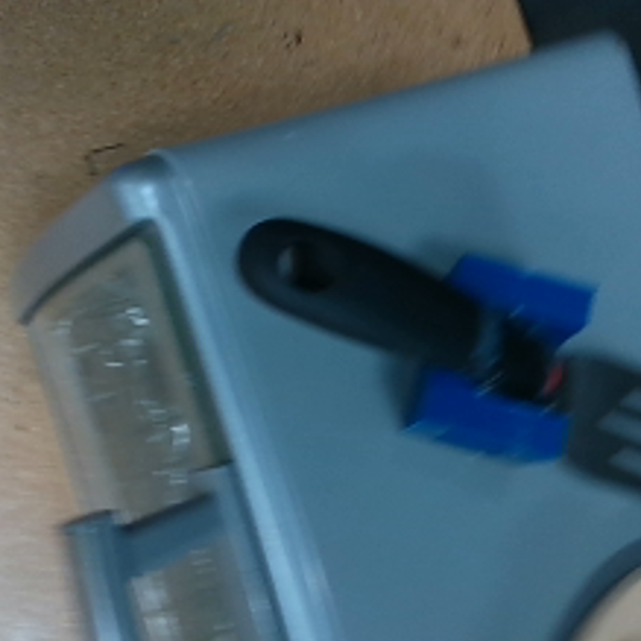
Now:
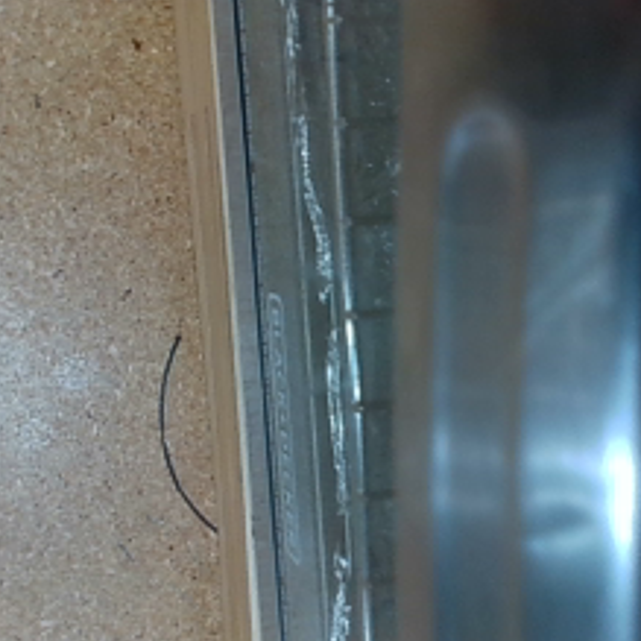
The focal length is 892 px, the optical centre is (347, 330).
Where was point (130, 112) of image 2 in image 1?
[28, 466]
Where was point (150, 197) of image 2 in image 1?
[52, 511]
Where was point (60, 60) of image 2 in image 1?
out of view
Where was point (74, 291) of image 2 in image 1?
[18, 581]
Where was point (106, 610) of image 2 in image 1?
out of view
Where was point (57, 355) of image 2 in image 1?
[16, 624]
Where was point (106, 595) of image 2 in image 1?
out of view
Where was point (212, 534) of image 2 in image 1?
out of view
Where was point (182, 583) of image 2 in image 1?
out of view
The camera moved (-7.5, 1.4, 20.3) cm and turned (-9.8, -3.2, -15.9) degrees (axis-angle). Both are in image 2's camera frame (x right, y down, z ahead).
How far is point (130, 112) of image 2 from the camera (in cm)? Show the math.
Match in image 1: (28, 466)
Lens distortion: small
With the camera's turn undone = (28, 466) rotated by (9.8, 3.2, 15.9) degrees = (80, 230)
Disparity in y = 230 - 112 = 118 px
Pixels from centre = 230 - 330 = -100 px
Depth = (focal length · move down - pixels from centre · move ahead) / disparity = (892 · 1.4 - (-100) · 20.3) / 118 = (1248.8 - (-2030)) / 118 = 3278.8 / 118 = 27.8 cm
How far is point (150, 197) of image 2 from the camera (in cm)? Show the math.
Match in image 1: (52, 511)
Lens distortion: small
With the camera's turn undone = (52, 511) rotated by (9.8, 3.2, 15.9) degrees = (93, 278)
Disparity in y = 278 - 197 = 81 px
Pixels from centre = 278 - 330 = -52 px
Depth = (focal length · move down - pixels from centre · move ahead) / disparity = (892 · 1.4 - (-52) · 20.3) / 81 = (1248.8 - (-1055.6)) / 81 = 2304.4 / 81 = 28.4 cm
